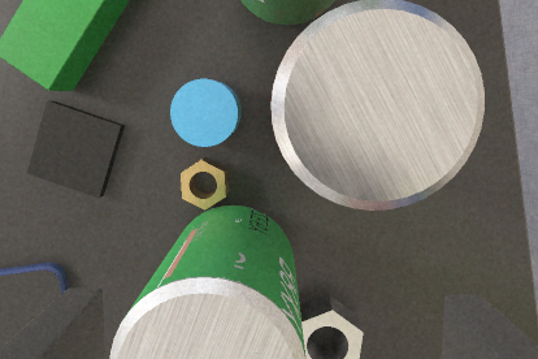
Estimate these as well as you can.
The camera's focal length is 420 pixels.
Q1. Left of the end effector or right of it, where's the tile at <76, 148>?
A1. left

Q2. The nut at <195, 193> sits on which side of the fingers, left or right?
A2. left

Q3. Does the nut at <338, 350> lie closer than 8 centimetres to the tips of the claw? Yes or no?
A3. no

Q4. The block at <74, 1>, left or right of the fingertips, and how much in centimetres? No need to be exact. Say it as you would aloud.
A4. left: ten centimetres

Q5. To center the gripper's aim on the tile at <76, 148>, which vertical direction in the camera picture?
A5. up

